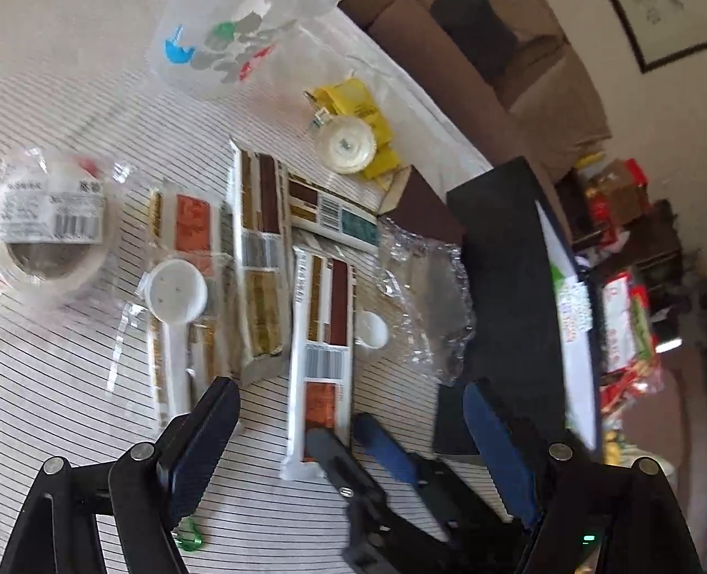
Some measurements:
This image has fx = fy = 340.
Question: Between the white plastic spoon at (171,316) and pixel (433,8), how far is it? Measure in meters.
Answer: 1.327

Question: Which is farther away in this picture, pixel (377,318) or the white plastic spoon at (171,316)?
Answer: pixel (377,318)

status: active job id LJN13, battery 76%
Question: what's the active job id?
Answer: LJN13

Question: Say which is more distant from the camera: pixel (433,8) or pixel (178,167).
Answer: pixel (433,8)

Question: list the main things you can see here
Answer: wrapped bars, white spoon, roll of tape, black box, clear plastic packaging, sofa

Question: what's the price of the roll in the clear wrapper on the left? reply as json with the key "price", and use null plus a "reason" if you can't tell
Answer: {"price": null, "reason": "can't tell the price from the photo"}

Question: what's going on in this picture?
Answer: black gripper jaws are reaching over a striped tabletop scattered with wrapped bars, a white spoon and other small items, with a sofa in the background.

